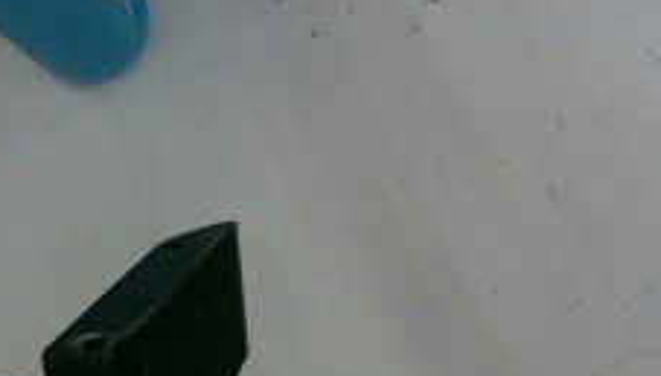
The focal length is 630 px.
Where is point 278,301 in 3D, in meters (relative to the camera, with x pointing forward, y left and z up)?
(0.237, 0.019, -0.042)

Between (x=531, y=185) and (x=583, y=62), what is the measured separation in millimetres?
56

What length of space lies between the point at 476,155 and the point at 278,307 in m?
0.094

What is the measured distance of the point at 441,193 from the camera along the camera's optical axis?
0.239m

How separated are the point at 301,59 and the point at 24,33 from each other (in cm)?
9.6

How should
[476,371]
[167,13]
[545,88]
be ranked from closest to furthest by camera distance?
[476,371]
[545,88]
[167,13]

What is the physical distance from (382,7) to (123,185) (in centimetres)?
12.5

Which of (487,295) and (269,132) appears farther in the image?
(269,132)

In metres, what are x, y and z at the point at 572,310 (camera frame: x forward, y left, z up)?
(0.221, -0.089, -0.045)

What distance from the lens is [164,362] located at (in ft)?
0.250

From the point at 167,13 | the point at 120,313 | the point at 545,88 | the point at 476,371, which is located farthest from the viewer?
the point at 167,13

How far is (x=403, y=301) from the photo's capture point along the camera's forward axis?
231 millimetres

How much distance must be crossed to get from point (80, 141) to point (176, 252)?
19.0cm

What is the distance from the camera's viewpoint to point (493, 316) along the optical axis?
224 mm

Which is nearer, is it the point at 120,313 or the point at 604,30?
the point at 120,313

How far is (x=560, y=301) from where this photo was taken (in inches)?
8.75

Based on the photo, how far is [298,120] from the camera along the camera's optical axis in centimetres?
25.5

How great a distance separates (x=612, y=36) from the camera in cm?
24.6

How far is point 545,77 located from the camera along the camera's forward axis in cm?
24.5

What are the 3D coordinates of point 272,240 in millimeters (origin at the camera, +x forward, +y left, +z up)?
(243, 21, -20)

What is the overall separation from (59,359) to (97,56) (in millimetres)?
201

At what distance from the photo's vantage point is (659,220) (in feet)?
0.737
